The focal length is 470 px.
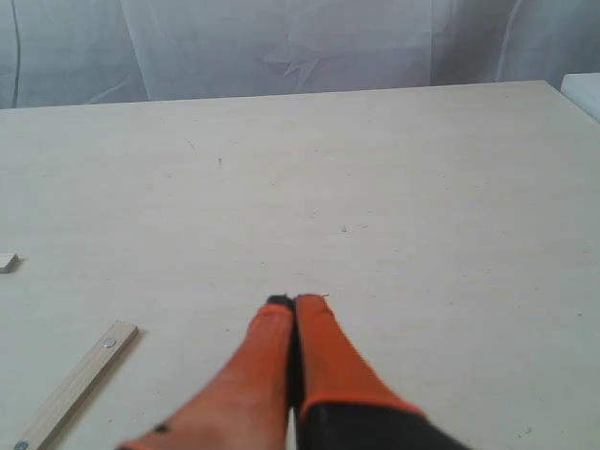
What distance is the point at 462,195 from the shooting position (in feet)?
1.480

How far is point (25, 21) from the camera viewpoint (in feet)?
2.320

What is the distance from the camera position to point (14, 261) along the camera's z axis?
1.341ft

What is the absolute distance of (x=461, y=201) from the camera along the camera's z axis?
0.443 metres

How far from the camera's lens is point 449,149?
1.710 ft

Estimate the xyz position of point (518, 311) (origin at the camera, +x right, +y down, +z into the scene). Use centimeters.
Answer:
(15.4, 6.1, 34.1)

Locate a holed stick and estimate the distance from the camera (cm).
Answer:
(78,388), 30.7 cm

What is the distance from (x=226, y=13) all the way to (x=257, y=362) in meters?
0.696

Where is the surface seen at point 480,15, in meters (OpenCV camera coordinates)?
(0.263, -0.304, 0.681)

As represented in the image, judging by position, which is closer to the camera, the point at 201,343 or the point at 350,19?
the point at 201,343

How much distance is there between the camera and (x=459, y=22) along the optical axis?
0.687 meters

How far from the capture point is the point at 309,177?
490 millimetres

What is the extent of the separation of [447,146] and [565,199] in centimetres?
13.4

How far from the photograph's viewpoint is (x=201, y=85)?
0.757m

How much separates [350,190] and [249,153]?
0.442 ft

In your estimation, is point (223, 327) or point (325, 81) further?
point (325, 81)

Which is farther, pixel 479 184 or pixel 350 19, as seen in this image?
pixel 350 19

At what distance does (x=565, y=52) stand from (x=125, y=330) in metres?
0.726
